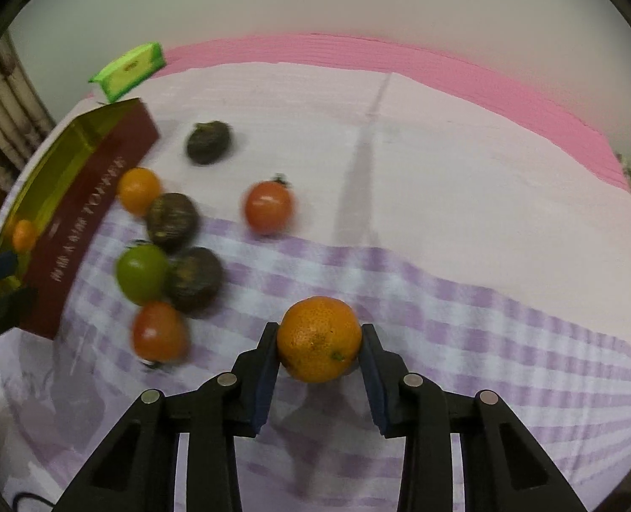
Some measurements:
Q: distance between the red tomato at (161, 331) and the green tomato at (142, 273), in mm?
34 mm
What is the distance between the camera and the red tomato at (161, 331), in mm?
109 mm
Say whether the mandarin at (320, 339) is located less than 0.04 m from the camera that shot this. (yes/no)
no
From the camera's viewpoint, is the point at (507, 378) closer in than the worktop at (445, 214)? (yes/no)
yes
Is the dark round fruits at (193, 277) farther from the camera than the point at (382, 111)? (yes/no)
no
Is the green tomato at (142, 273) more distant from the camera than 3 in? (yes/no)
yes
